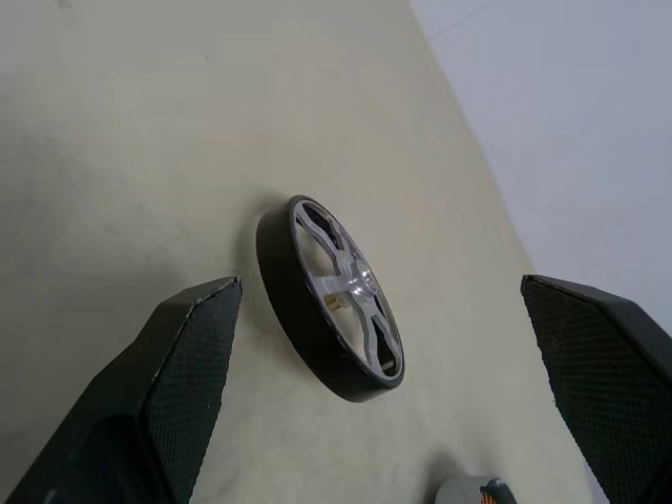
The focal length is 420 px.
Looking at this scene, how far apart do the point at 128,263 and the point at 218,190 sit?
4.6 cm

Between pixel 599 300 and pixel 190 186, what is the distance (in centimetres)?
11.5

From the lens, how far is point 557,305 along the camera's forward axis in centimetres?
8.6

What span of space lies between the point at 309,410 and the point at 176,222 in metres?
0.080

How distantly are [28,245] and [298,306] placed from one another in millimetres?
72

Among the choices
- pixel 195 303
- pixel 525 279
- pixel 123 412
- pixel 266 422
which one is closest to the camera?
pixel 123 412

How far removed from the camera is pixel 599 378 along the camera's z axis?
0.237 ft

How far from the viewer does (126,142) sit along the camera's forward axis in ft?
0.385

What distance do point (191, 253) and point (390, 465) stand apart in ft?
0.446

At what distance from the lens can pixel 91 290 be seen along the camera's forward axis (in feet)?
0.320

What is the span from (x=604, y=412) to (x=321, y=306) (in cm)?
8.0

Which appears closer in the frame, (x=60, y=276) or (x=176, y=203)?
(x=60, y=276)

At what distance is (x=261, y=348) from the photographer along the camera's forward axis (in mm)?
140

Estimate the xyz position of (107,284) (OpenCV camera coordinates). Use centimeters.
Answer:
(-5.6, 0.7, 10.1)

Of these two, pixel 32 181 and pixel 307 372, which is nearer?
pixel 32 181

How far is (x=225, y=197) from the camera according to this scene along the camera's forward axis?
0.146m

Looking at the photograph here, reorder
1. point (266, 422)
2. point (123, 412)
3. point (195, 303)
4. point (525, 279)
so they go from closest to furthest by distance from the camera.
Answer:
point (123, 412)
point (195, 303)
point (525, 279)
point (266, 422)

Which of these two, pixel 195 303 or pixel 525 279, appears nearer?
pixel 195 303

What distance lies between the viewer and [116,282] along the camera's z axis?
103 millimetres

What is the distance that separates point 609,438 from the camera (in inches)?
2.74

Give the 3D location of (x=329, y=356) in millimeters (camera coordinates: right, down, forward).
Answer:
(-2, 32, 131)

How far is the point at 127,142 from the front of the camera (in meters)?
0.118

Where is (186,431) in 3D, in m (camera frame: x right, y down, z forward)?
(-0.025, 0.030, 0.069)
